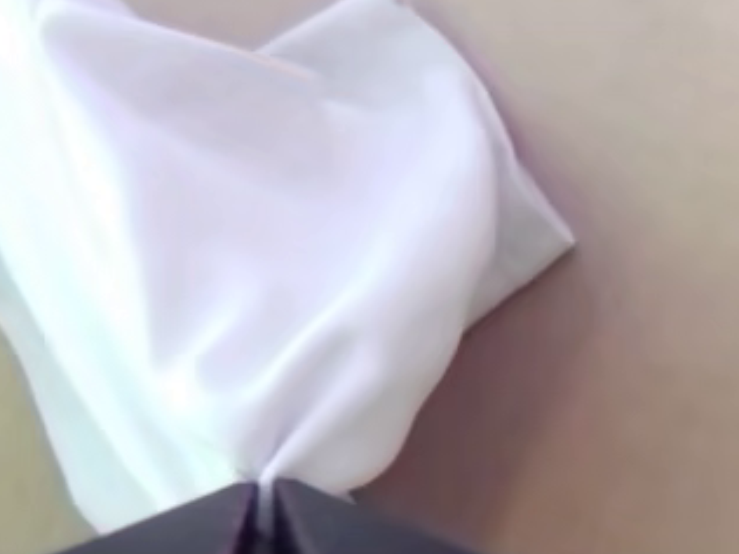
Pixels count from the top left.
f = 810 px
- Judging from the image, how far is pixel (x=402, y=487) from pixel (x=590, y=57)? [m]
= 0.177
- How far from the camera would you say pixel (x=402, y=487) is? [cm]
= 29.6
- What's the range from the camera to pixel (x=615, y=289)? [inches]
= 10.5
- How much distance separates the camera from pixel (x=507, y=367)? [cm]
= 28.5
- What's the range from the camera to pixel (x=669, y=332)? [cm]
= 25.2
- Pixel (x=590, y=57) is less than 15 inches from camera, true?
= Yes
